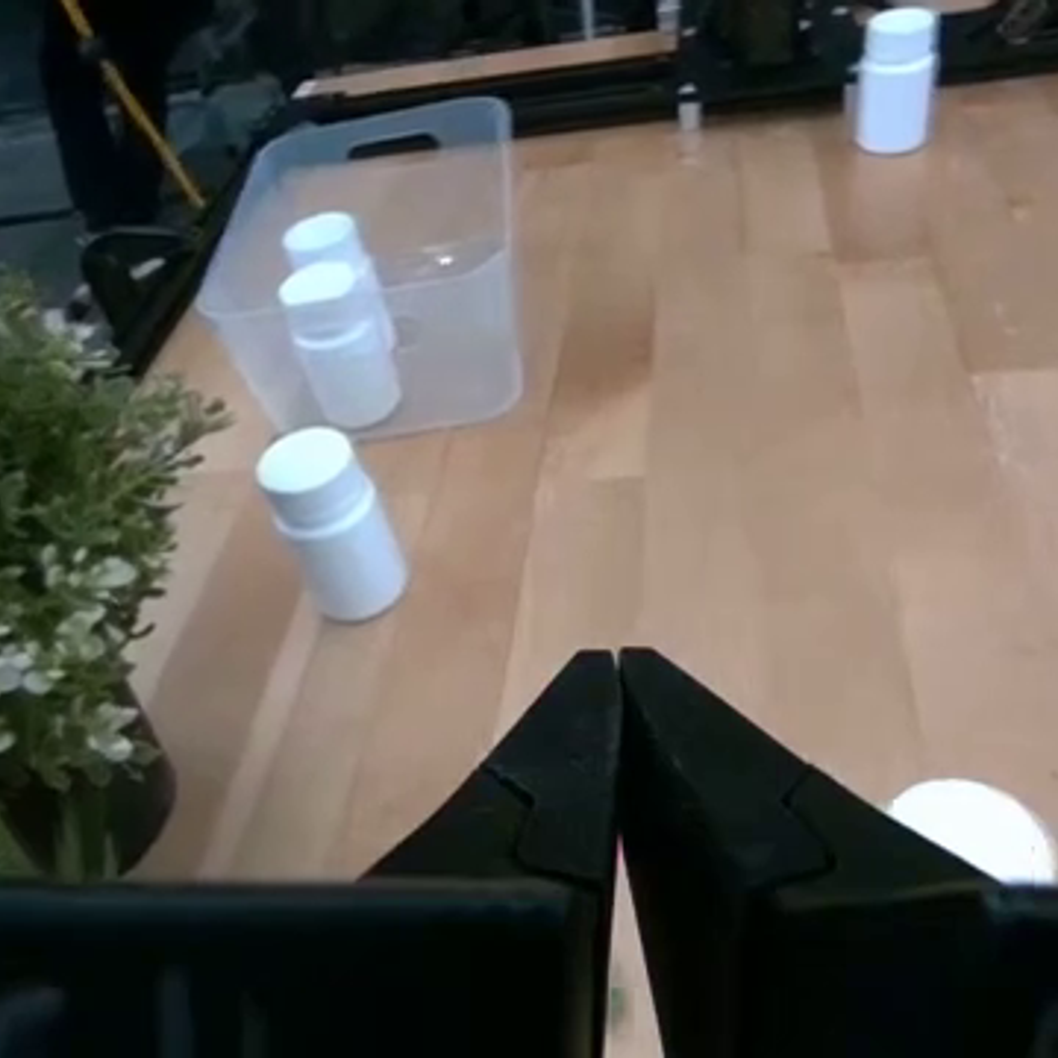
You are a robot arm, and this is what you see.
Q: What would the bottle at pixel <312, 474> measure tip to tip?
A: ~7.7 cm.
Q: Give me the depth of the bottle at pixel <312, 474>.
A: ~33.9 cm.
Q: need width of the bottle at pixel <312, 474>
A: ~3.7 cm.
